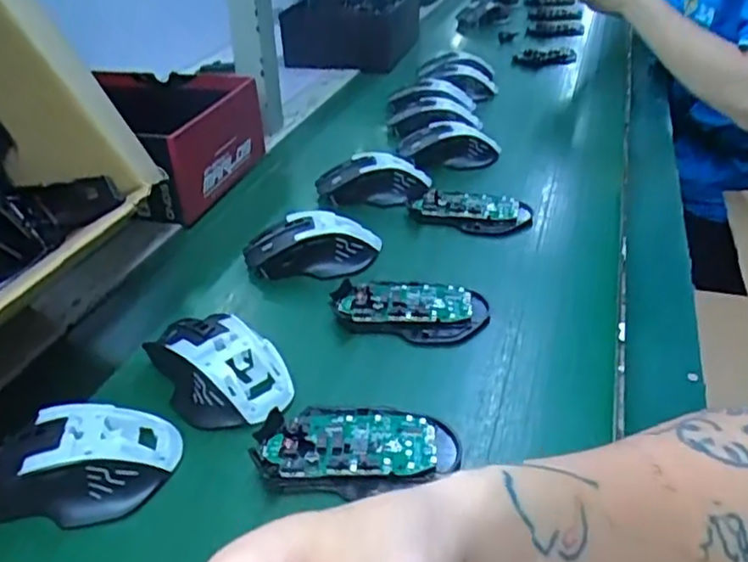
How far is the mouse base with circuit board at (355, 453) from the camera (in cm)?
39.1
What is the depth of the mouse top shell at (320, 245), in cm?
56.8
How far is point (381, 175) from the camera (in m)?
0.656
